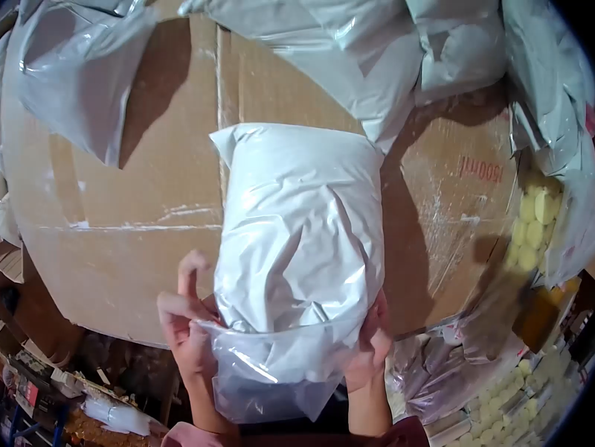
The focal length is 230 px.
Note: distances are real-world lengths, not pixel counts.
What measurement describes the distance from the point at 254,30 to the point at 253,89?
0.06 metres

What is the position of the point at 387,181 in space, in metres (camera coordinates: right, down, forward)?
(0.101, -0.046, 0.239)

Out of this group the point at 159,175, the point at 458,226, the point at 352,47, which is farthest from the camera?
the point at 458,226

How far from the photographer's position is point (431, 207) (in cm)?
26.2

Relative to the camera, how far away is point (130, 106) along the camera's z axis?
15.9cm

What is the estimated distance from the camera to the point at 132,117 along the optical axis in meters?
0.17

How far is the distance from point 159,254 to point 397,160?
28.8 centimetres

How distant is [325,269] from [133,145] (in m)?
0.22

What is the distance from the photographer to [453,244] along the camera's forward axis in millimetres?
303

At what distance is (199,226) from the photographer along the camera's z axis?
229 millimetres

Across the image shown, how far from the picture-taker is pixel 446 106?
0.20m

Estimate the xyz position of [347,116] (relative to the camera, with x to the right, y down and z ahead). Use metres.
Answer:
(0.051, -0.103, 0.204)

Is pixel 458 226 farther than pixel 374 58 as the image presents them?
Yes

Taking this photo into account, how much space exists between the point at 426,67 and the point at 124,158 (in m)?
0.31

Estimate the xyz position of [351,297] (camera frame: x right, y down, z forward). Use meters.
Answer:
(0.039, 0.053, 0.157)

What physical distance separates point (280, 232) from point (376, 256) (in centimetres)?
7.7

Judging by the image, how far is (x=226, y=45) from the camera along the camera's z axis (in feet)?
0.51

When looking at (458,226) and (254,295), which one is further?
(458,226)

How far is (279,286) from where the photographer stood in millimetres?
149

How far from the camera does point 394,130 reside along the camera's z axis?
0.20m

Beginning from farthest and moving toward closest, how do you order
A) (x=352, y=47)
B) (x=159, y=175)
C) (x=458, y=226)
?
1. (x=458, y=226)
2. (x=159, y=175)
3. (x=352, y=47)

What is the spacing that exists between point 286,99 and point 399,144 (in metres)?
0.13

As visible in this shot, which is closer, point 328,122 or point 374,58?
point 374,58
